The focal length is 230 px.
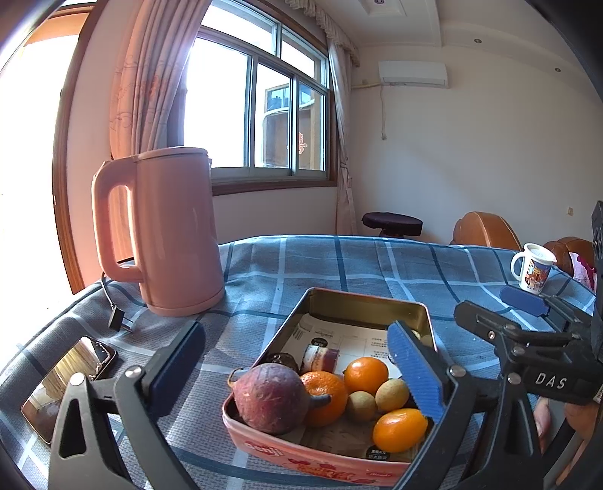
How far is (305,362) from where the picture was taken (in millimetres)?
187

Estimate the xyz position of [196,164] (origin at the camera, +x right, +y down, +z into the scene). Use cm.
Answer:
(-13.1, -12.4, 27.0)

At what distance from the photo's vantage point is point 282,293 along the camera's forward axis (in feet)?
1.151

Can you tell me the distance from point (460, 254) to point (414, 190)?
7.043 feet

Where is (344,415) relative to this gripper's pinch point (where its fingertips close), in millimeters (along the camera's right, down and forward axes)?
(42, 97, 26)

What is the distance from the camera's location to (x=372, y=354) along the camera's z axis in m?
0.229

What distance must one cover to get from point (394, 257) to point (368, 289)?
105 millimetres

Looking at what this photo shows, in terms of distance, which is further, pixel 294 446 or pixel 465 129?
pixel 465 129

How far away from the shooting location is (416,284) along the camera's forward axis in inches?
14.43

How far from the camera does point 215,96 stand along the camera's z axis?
1052mm

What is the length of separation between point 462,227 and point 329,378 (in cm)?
199.0

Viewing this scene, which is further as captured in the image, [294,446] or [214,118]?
[214,118]

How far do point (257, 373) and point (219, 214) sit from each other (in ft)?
3.928

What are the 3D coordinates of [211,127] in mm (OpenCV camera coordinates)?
(-481, -752, 1110)

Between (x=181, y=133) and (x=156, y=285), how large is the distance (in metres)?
0.961

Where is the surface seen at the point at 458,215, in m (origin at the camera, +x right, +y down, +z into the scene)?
(1.766, -0.458, 1.995)

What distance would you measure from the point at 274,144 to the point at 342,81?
1.120 metres

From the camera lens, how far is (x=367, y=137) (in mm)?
2286

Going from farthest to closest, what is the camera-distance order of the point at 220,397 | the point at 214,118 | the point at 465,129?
the point at 465,129
the point at 214,118
the point at 220,397

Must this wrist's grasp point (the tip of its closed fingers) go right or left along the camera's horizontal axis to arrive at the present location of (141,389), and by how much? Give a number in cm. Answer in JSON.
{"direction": "left", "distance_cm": 5.2}

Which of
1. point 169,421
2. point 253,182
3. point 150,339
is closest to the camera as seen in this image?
point 169,421

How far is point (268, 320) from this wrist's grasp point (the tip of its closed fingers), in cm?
16.5

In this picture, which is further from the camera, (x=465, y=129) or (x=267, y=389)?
(x=465, y=129)

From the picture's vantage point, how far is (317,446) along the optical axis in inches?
5.14

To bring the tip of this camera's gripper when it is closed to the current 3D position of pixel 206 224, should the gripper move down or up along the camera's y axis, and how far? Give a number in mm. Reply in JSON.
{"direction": "up", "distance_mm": 84}

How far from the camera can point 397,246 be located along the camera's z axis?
429mm

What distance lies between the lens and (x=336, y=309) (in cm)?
28.7
